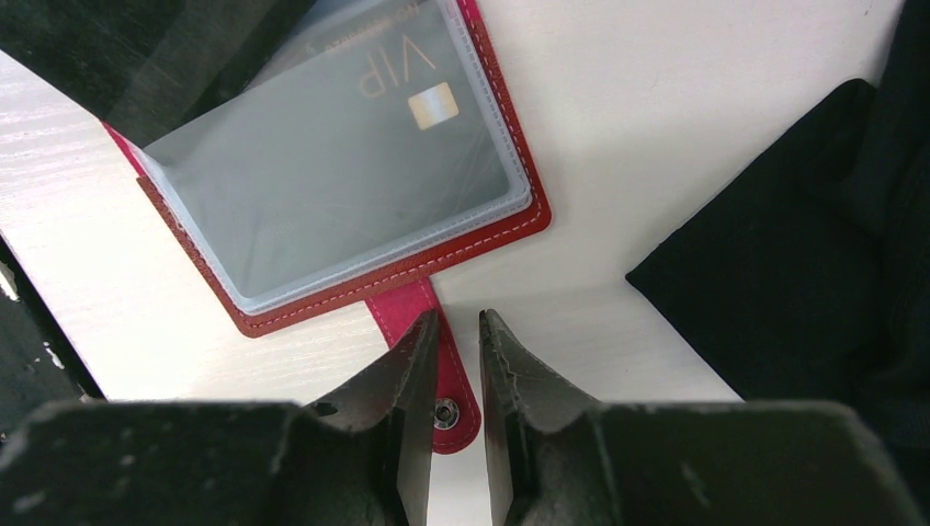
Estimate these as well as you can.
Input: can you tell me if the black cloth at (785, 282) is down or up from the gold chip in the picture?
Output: Down
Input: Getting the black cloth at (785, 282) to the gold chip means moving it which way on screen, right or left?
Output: Left
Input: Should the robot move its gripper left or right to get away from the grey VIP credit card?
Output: Right
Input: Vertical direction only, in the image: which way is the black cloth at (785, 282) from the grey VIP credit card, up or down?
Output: Down
